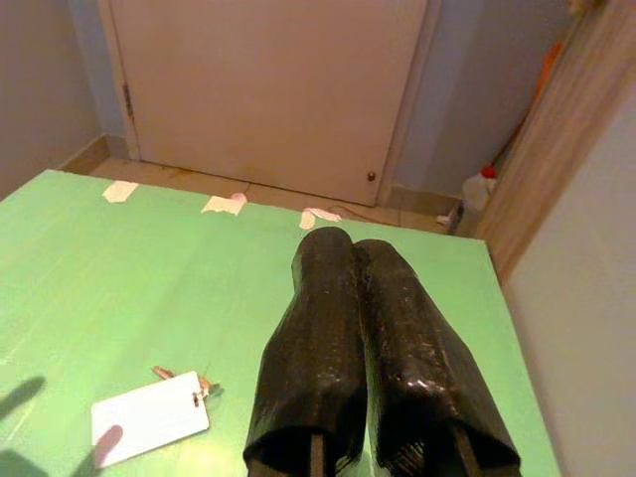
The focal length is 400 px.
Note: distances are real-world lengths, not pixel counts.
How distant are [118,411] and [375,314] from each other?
303 millimetres

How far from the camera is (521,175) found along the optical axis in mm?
811

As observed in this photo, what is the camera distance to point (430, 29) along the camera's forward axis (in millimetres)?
992

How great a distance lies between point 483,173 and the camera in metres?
1.108

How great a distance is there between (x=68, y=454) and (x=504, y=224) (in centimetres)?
81.9

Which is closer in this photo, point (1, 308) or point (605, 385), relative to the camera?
point (605, 385)

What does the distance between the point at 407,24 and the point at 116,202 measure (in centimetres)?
84.0

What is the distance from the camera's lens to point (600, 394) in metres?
0.289

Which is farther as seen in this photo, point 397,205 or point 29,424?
point 397,205

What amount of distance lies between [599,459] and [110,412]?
34.8cm

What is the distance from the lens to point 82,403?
0.985ft

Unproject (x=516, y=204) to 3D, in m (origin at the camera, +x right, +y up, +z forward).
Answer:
(0.395, 0.062, 0.806)

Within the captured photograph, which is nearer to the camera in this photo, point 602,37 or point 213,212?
point 213,212

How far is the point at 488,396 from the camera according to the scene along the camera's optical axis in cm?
6.2

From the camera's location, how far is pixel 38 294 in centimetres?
37.3

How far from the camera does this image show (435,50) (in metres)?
1.028

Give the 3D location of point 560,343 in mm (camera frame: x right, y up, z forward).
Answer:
(210, -94, 350)

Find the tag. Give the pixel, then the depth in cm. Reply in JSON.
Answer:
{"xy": [150, 418], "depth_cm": 29.7}
